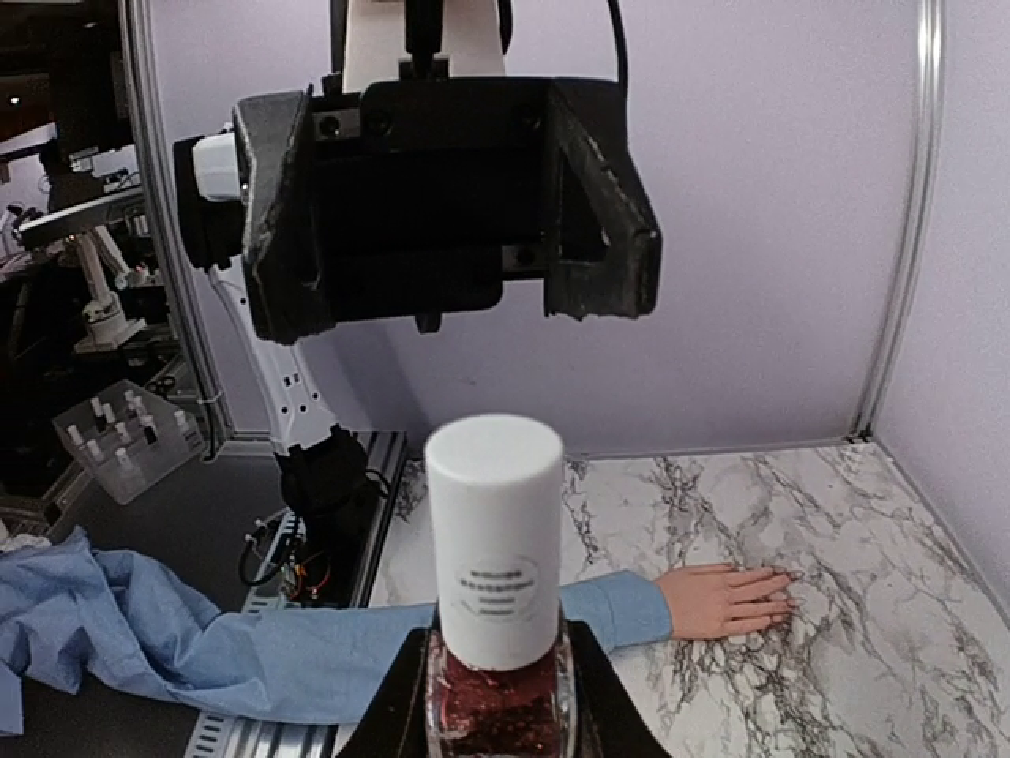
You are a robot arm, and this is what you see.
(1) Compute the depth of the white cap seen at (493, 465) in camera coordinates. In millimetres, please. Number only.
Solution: 56
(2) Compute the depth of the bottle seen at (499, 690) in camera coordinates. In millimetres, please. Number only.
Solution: 63
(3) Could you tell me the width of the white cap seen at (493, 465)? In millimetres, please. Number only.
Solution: 14
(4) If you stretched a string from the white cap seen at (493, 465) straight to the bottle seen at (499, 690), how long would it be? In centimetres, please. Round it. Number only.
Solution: 3
